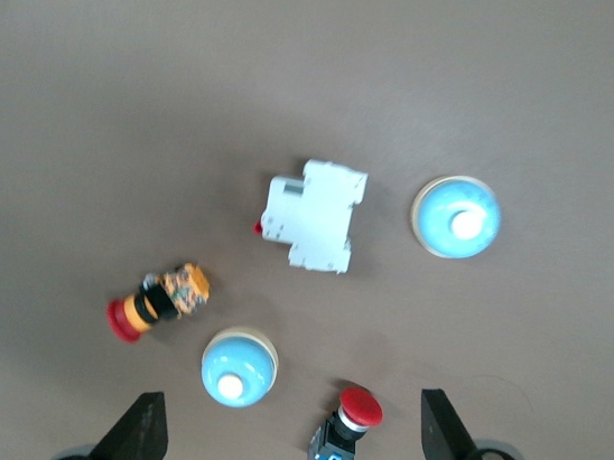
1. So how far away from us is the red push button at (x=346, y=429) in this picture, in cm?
34.3 cm.
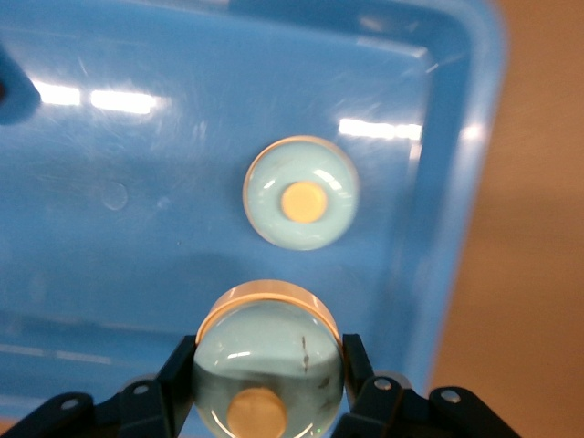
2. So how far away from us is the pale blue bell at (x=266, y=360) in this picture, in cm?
12.1 cm.
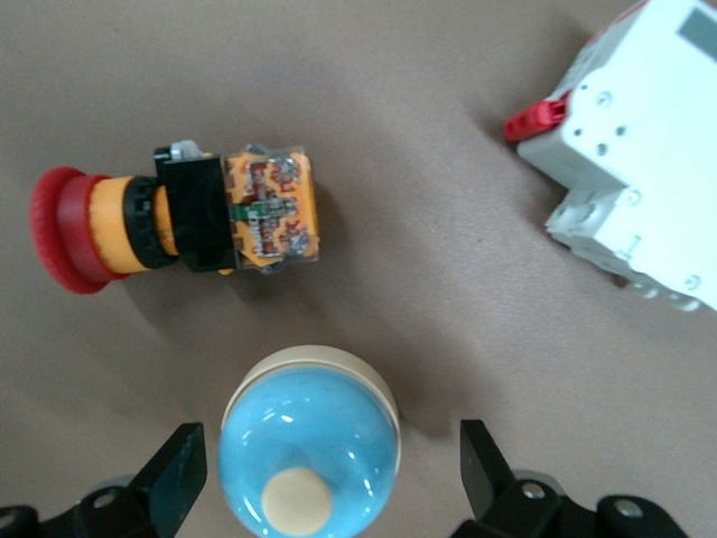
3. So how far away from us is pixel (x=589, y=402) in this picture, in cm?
15.8 cm.
